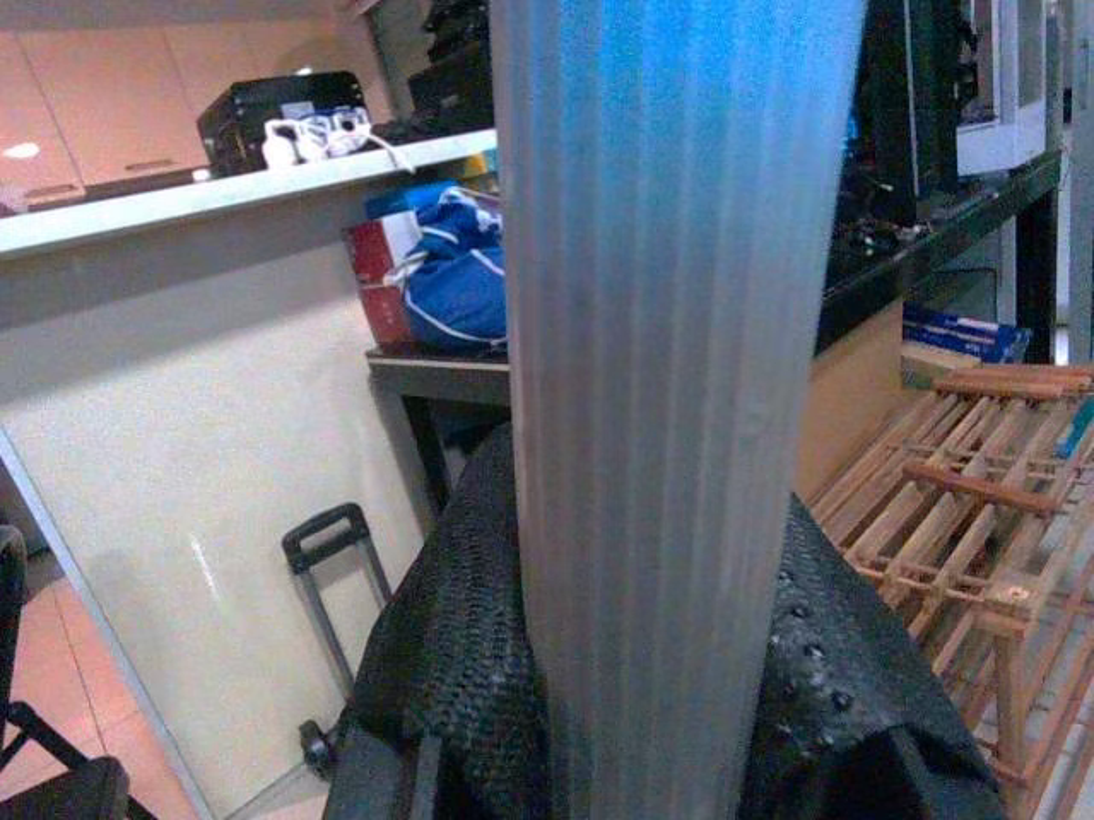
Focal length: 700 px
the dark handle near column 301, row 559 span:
0.145m
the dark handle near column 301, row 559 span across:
0.074m
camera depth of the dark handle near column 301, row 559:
1.157m
